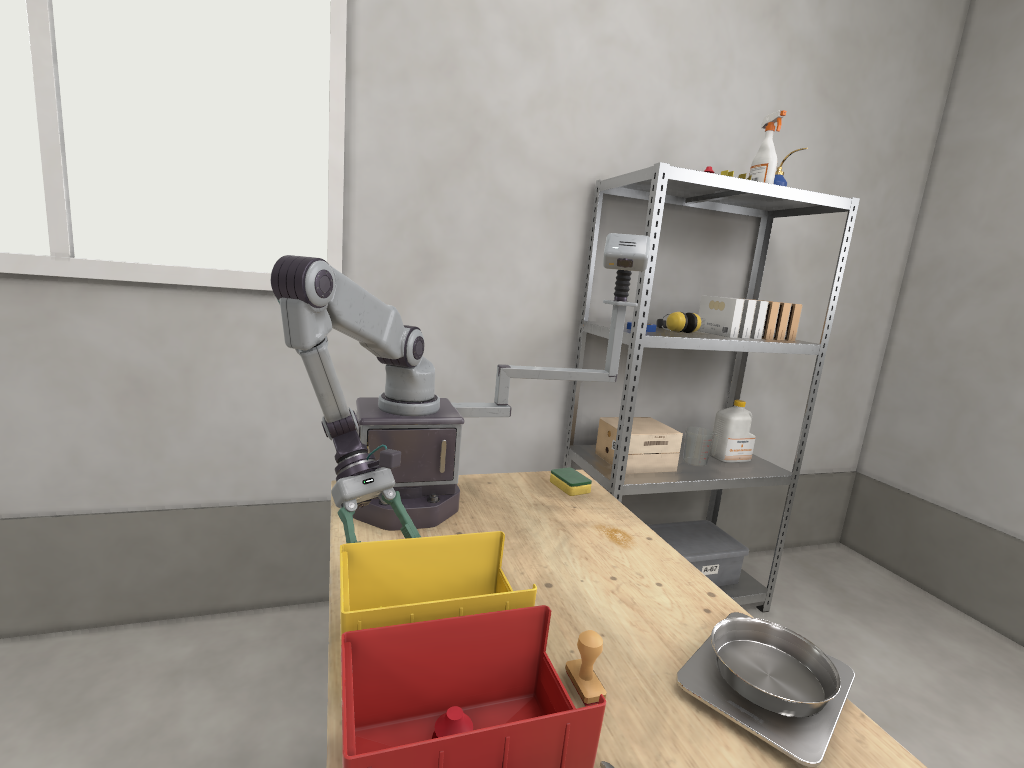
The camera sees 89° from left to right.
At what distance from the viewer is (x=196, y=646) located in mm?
1857

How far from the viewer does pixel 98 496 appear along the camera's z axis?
5.960 feet

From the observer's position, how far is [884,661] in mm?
2104

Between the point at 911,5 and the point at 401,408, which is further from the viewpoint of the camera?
the point at 911,5

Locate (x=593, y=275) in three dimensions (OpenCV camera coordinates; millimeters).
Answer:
(349, -465, 2219)

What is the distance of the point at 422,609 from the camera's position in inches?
23.71

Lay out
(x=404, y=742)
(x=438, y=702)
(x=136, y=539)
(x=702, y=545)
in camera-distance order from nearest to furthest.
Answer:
(x=404, y=742) → (x=438, y=702) → (x=136, y=539) → (x=702, y=545)

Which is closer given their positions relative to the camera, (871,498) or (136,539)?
(136,539)

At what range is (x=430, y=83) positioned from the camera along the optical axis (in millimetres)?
1849

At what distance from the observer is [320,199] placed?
1.81 metres

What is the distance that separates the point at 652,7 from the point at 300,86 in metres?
1.39

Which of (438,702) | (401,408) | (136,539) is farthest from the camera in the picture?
(136,539)

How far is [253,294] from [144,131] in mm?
568

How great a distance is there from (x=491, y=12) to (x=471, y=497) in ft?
5.68

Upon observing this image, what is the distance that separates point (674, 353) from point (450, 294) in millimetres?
1105

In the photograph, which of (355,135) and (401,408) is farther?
(355,135)

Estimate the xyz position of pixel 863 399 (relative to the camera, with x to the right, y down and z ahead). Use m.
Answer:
(1.978, 0.087, 2.913)

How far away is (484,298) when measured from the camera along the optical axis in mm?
2091

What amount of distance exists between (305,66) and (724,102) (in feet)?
5.53

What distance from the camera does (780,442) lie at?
2788 mm

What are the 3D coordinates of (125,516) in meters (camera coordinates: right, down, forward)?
(-1.379, 0.473, 1.847)

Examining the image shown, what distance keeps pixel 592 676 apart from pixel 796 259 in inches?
98.04

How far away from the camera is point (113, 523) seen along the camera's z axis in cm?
184.0
